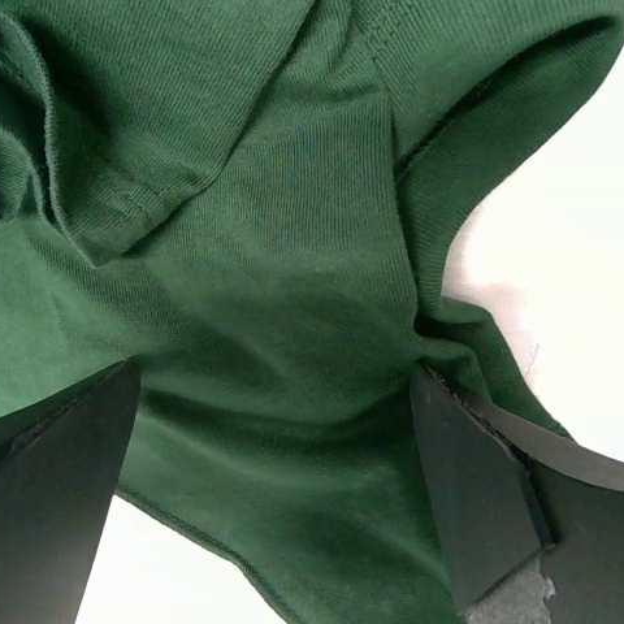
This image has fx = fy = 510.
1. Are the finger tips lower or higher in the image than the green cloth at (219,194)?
lower
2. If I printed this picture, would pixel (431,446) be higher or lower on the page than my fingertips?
lower
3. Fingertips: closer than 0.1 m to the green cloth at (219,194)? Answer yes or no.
yes
